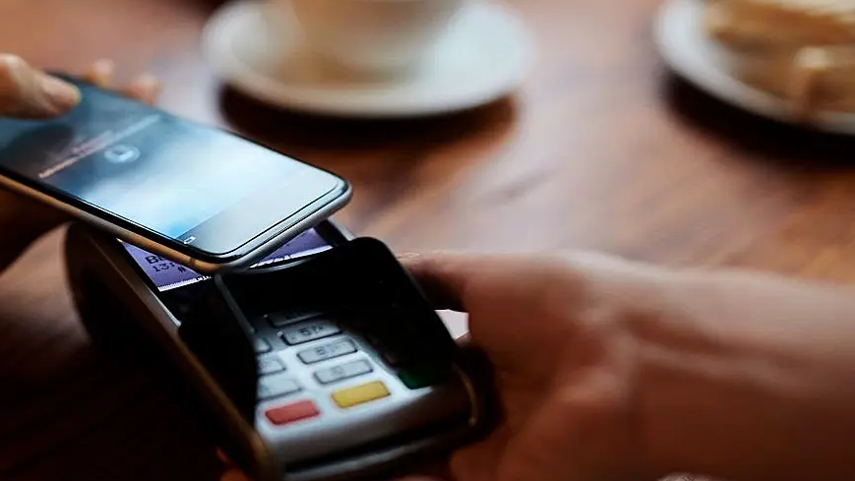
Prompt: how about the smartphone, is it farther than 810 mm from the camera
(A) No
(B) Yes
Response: (A)

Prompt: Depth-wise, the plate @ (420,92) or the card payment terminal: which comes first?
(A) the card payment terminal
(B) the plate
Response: (A)

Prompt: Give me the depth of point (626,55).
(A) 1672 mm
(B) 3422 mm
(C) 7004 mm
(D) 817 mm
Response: (D)

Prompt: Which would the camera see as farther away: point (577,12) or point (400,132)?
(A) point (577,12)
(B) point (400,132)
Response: (A)

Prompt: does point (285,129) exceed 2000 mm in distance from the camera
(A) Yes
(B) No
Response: (B)

